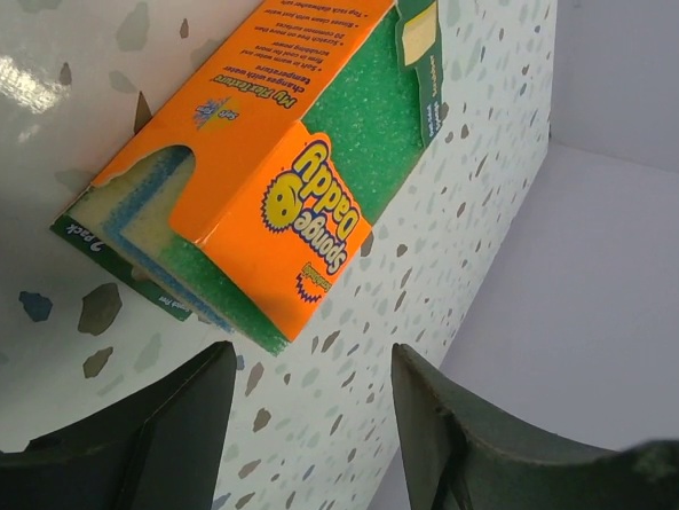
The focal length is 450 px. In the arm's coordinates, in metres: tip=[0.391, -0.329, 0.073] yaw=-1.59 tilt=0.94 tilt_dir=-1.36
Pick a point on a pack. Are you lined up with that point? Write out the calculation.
Pack: pixel (271, 149)
Where the gripper would land if lowered vertically: (282, 336)
Gap right in the picture: about 0.001 m
Gap up in the picture: about 0.066 m
Picture right, in the arm's axes = (cos(yaw), sin(yaw)) = (cos(-1.59), sin(-1.59)) = (-0.019, -1.000)
Picture up, in the arm's axes = (-sin(yaw), cos(yaw)) = (1.000, -0.019)
Move = gap right * picture right + gap up * picture up = 0.001 * (-0.019, -1.000) + 0.066 * (1.000, -0.019) = (0.066, -0.002) m
Goal = tip + move = (0.391, -0.329) + (0.066, -0.002) = (0.457, -0.331) m
Distance to move = sqrt(0.066^2 + (-0.002)^2) = 0.066 m
Lined up (within 0.02 m)? 0.066 >= 0.02, so no
